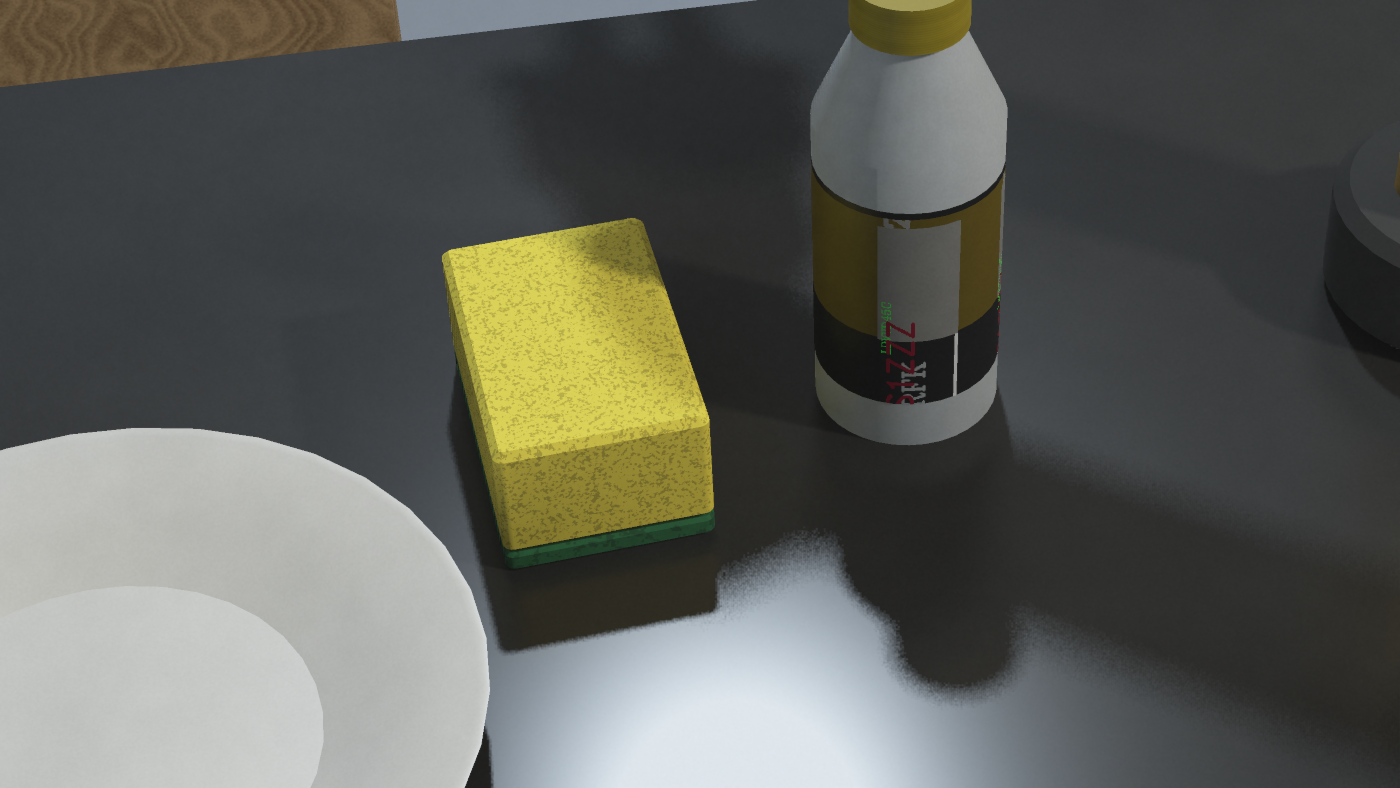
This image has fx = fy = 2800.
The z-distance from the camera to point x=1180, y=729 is sixty-seven centimetres.
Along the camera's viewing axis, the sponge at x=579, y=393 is seventy-one centimetres out.
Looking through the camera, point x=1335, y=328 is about seventy-eight centimetres away.
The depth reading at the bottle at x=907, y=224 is seventy centimetres.
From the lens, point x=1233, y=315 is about seventy-eight centimetres away.
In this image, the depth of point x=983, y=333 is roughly seventy-four centimetres.
